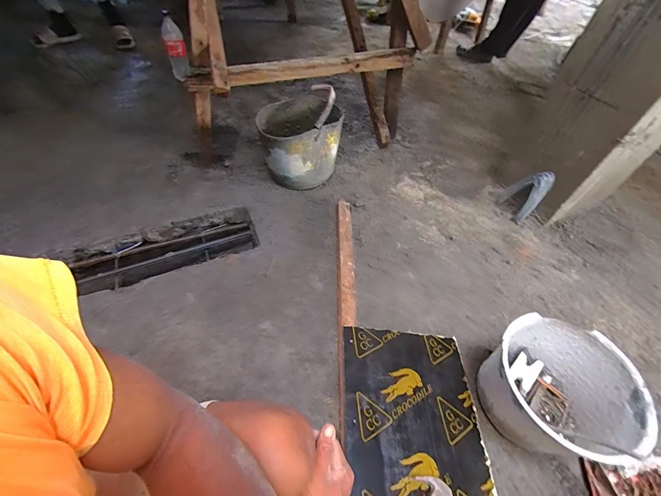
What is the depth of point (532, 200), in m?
1.083
